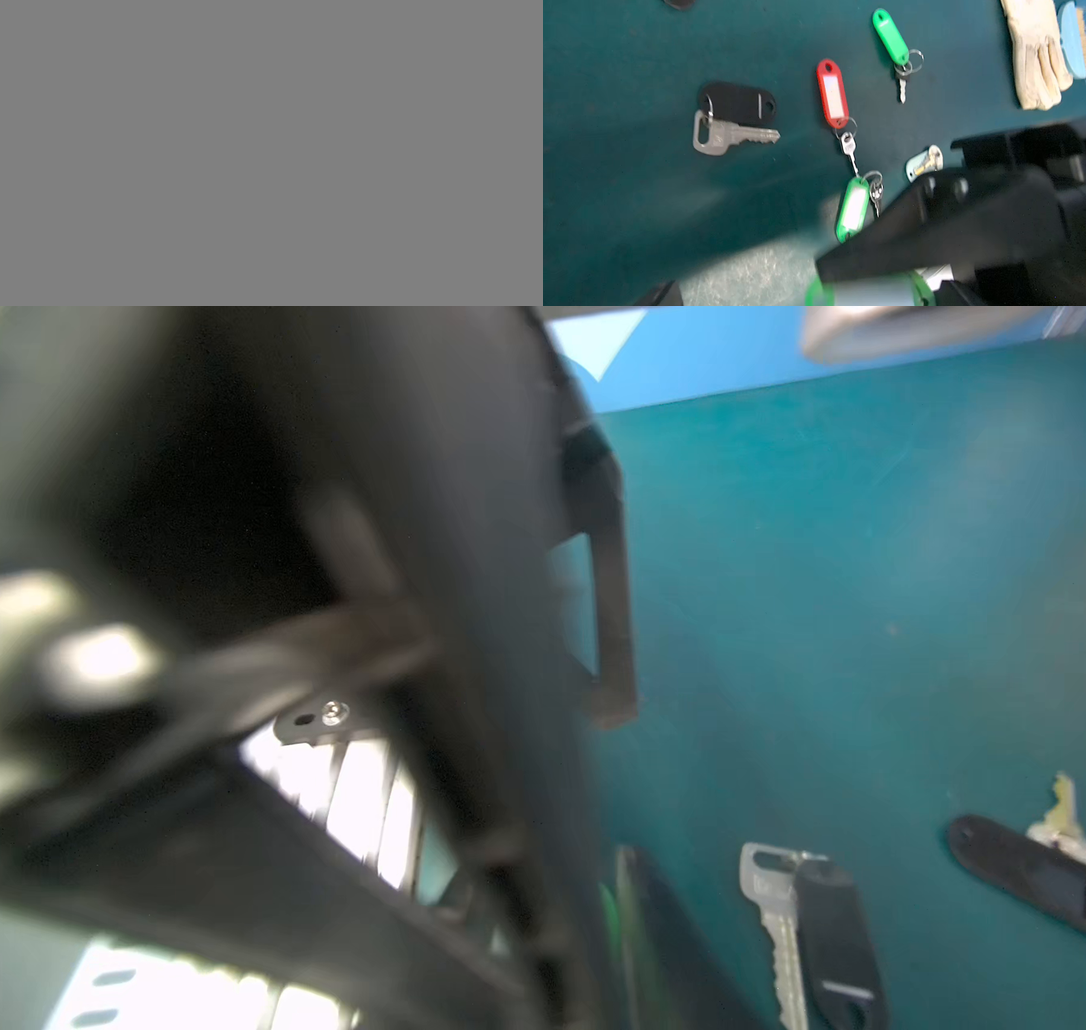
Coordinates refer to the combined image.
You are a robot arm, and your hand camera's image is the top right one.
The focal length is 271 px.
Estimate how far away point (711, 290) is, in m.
0.151
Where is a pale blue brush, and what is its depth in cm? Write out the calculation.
Pixel: (1073, 41)
Edge pixels: (1066, 2), (1080, 78)
Apparent size = √((1080 − 1066)² + (78 − 2)²) = 77 px
Actual size ≈ 11.8 cm
Distance from the camera = focal length × actual size / apparent size = 271 × 11.8 / 77 = 41.5 cm
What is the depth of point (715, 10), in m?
0.161
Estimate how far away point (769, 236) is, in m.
0.170
